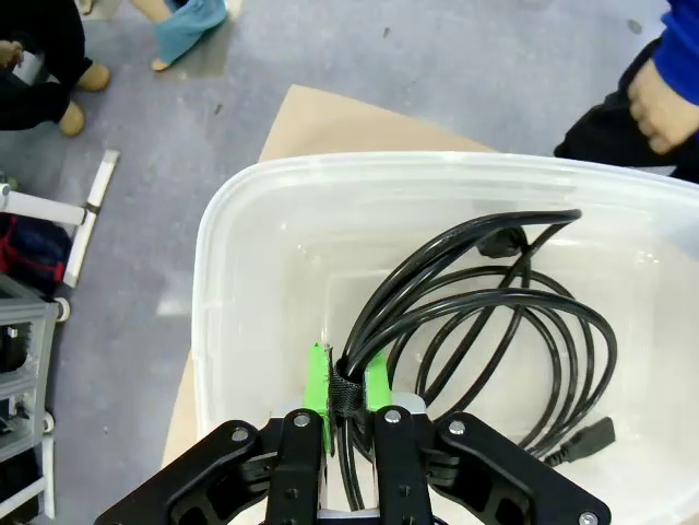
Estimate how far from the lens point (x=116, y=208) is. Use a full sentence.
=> The camera is separated from point (x=116, y=208) by 46.9 in.
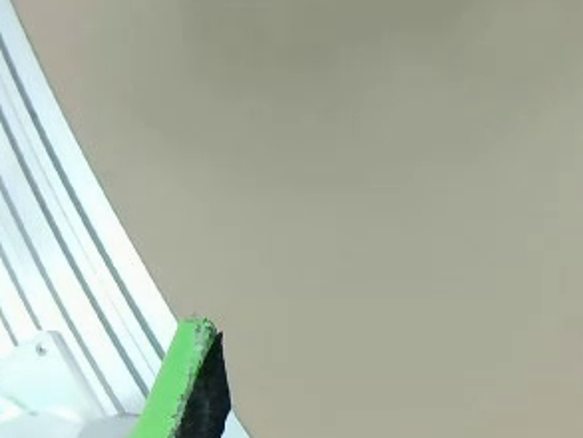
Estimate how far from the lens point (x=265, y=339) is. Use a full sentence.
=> The camera is separated from point (x=265, y=339) by 16.9 in.
